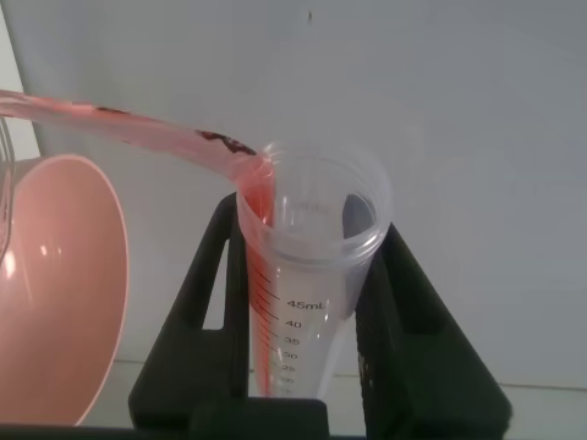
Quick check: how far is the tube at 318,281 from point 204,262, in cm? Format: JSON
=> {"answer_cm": 2.8}
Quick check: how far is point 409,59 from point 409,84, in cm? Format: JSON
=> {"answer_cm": 1.6}
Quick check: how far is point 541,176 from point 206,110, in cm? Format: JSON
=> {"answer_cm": 24.2}
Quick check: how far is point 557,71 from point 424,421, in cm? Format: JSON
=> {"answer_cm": 27.7}
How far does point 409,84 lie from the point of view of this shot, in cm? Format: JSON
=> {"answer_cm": 26.3}
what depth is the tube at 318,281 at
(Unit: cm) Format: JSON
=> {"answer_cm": 9.5}
